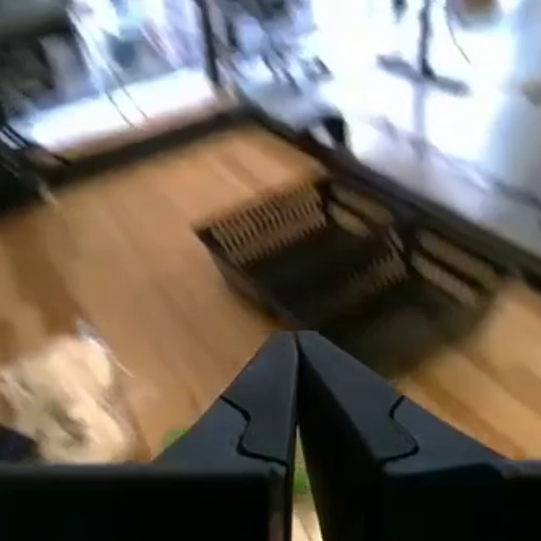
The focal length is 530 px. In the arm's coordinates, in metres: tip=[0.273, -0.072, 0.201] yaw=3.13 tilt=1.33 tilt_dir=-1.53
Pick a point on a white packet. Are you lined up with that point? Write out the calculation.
White packet: at (65, 392)
Where the gripper would land if lowered vertically: below the image
Gap right in the image ≈ -0.169 m
Gap up in the image ≈ 0.156 m
Image right, in the arm's axes = (cos(yaw), sin(yaw)) = (cos(3.13), sin(3.13)) = (-1.000, 0.012)
Image up, in the arm's axes = (-sin(yaw), cos(yaw)) = (-0.012, -1.000)
Move = gap right × image right + gap up × image up = -0.169 × (-1.000, 0.012) + 0.156 × (-0.012, -1.000) = (0.167, -0.158) m
Goal = tip + move = (0.273, -0.072) + (0.167, -0.158) = (0.440, -0.230) m
Length of the move = √(0.167² + (-0.158)²) = 0.230 m
Lined up (within 0.02 m)? 0.230 ≥ 0.02, so no
